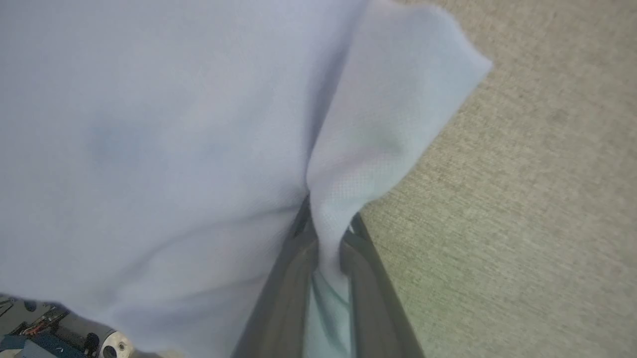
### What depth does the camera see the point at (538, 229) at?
8.6 centimetres

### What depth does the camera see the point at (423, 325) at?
9.2 centimetres

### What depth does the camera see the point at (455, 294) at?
9.0 centimetres

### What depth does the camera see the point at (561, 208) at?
8.6 centimetres

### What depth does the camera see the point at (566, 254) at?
8.7 centimetres

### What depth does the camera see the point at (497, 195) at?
8.5 centimetres

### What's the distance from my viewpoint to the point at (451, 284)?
8.9 centimetres

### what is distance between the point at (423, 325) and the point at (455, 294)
1.7 centimetres

